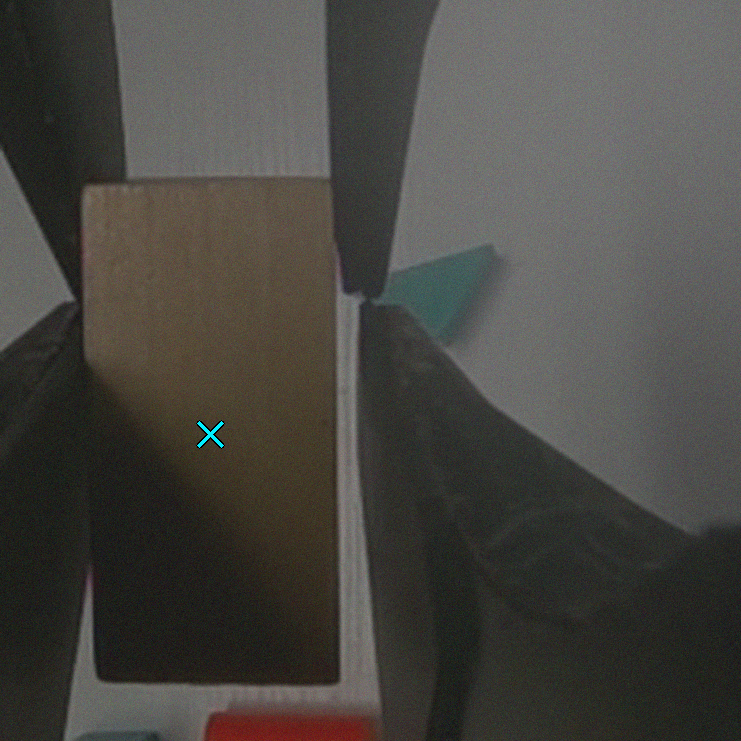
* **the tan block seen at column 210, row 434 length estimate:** 49 mm
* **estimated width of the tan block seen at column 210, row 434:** 24 mm
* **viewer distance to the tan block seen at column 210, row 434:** 121 mm
